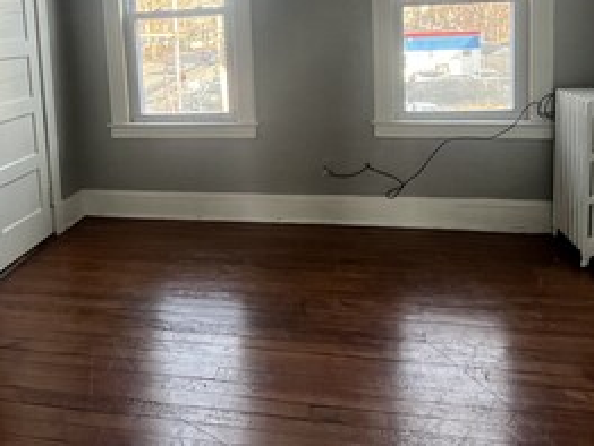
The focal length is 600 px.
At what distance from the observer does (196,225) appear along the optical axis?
392cm

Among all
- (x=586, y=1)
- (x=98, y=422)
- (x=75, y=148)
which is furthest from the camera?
(x=75, y=148)

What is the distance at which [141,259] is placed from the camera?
3400 millimetres

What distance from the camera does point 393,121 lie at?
364 cm

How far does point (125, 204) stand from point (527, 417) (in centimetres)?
276

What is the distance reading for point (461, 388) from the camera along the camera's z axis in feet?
7.63

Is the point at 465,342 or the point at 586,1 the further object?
the point at 586,1

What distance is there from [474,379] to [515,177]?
1.67 metres

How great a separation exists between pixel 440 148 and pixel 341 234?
0.79 m

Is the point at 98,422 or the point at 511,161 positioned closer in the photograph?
the point at 98,422

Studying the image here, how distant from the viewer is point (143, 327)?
2705 millimetres

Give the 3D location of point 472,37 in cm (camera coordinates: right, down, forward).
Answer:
(101, -111, 348)

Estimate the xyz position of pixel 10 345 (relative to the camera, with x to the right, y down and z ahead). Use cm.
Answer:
(-123, 50, 256)

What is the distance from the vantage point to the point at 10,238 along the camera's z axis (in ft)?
10.7

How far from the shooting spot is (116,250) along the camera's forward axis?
3.52 meters

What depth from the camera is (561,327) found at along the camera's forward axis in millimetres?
2741

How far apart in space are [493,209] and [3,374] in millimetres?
2750

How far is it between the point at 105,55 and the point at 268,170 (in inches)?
52.0

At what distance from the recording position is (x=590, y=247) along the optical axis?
3.22 metres

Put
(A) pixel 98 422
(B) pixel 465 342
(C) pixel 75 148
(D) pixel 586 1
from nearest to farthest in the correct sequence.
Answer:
(A) pixel 98 422 < (B) pixel 465 342 < (D) pixel 586 1 < (C) pixel 75 148

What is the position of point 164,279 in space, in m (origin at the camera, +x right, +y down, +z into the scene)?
(-0.70, 0.26, 3.15)

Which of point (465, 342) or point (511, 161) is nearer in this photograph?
point (465, 342)

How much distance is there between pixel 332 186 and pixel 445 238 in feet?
2.36
